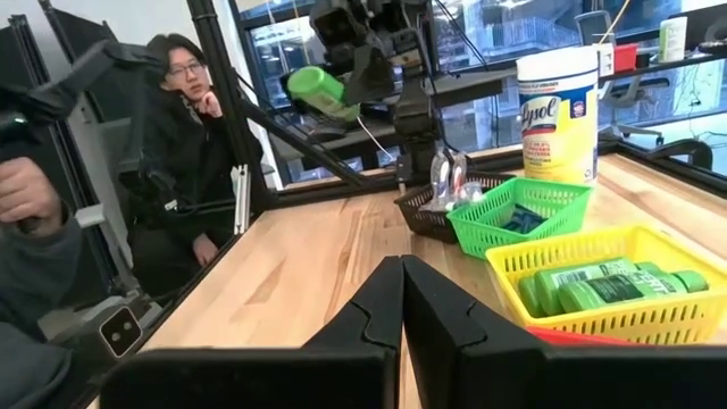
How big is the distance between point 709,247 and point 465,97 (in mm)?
905

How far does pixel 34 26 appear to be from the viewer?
2.144 m

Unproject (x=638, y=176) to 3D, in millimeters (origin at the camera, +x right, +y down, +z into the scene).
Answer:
(443, -48, 605)

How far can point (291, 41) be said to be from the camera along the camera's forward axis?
11.108 ft

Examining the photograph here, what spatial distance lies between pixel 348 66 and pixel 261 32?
3.485m

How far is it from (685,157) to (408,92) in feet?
1.561

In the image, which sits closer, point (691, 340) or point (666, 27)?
point (691, 340)

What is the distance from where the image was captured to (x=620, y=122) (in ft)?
10.625

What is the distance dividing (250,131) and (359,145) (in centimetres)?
42.8

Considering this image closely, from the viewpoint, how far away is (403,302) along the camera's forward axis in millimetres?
84

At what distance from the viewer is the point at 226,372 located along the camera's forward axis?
3.5cm

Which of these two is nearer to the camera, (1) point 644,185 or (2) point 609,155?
(1) point 644,185

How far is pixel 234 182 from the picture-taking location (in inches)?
31.59

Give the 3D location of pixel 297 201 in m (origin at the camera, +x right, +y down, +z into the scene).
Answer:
(-0.165, -0.009, 0.828)

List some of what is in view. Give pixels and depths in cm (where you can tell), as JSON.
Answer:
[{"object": "bottle", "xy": [320, 91], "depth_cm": 35.3}, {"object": "person", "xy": [187, 126]}]

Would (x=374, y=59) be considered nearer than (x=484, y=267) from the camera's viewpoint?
Yes

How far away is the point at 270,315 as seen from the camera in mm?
446

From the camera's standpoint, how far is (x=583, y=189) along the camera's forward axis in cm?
46.3
